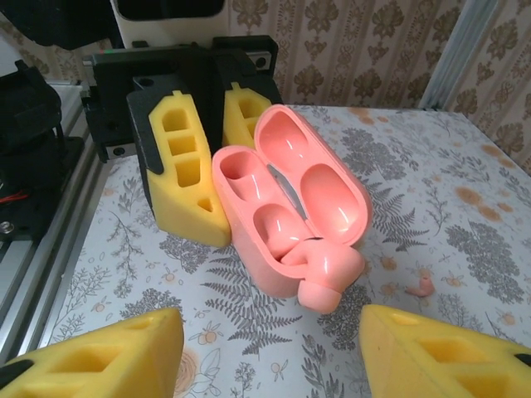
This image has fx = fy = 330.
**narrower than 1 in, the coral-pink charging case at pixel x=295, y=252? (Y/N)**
N

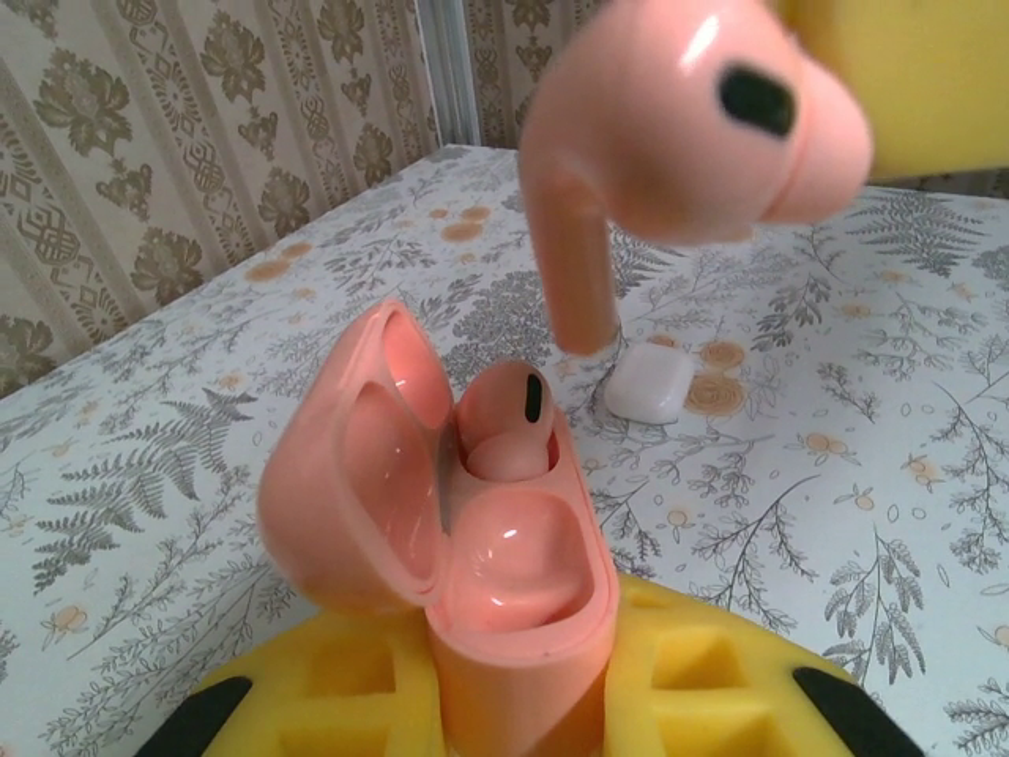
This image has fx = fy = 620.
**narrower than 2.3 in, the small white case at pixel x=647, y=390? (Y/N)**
Y

